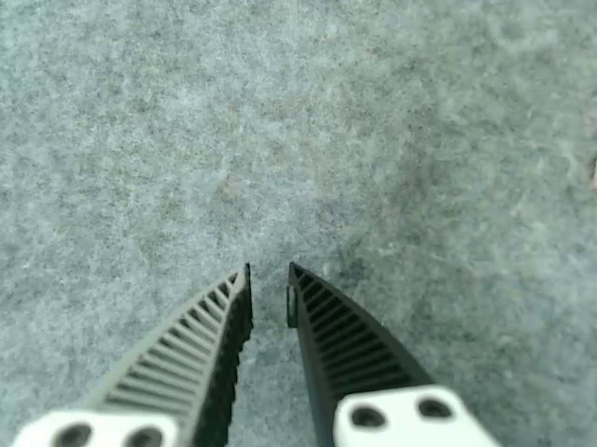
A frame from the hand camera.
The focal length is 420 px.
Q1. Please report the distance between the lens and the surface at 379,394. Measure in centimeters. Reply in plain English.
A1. The surface at 379,394 appears at a camera distance of 7.8 centimeters.

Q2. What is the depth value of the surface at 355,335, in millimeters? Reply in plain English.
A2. In camera coordinates, the surface at 355,335 has a depth of 99 millimeters.

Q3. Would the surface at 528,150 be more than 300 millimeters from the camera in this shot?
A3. no

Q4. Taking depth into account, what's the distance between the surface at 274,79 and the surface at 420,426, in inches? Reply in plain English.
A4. The actual distance between the surface at 274,79 and the surface at 420,426 is close to 4.9 inches.

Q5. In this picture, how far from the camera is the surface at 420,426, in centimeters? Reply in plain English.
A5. In this image, the depth of the surface at 420,426 is roughly 7.1 centimeters.

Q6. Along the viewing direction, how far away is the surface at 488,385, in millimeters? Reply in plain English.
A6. In this image, the depth of the surface at 488,385 is roughly 139 millimeters.

